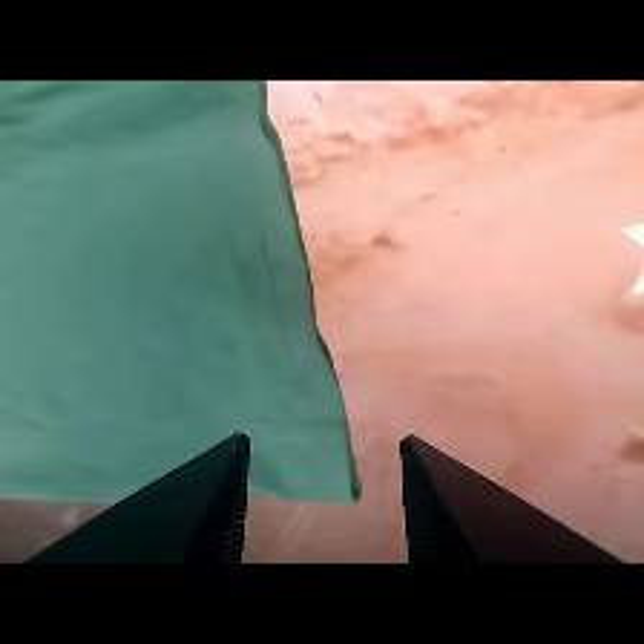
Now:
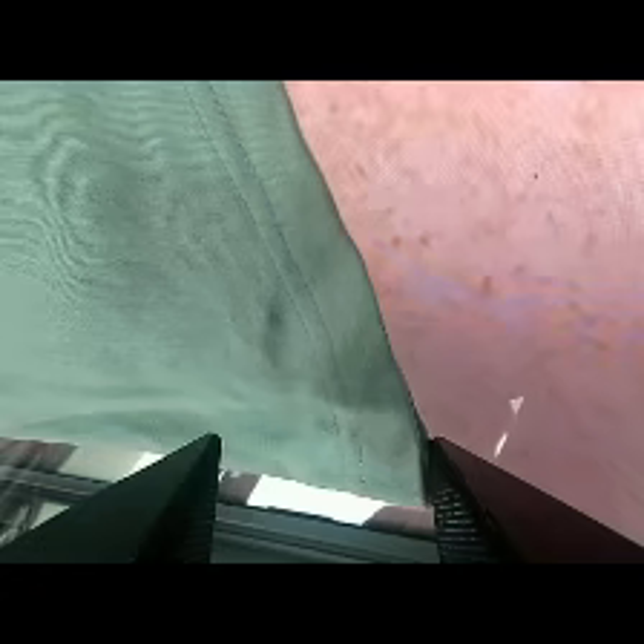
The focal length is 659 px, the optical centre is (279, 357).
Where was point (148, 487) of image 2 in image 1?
on the gripper
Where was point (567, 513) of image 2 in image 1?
on the gripper
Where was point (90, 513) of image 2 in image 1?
on the gripper
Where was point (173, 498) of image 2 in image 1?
on the gripper
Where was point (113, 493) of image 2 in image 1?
on the gripper
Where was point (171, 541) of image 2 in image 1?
on the gripper
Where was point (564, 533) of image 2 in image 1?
on the gripper
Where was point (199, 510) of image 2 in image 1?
on the gripper
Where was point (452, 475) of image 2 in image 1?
on the gripper
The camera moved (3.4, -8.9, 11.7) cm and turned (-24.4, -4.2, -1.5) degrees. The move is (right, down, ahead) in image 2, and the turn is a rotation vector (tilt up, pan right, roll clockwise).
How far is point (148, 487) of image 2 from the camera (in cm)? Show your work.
Same point in image 1: it moves with the camera, so can't triangulate
Estimated depth ≈ 12.8 cm
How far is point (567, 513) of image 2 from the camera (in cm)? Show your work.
Same point in image 1: it moves with the camera, so can't triangulate
Estimated depth ≈ 11.7 cm
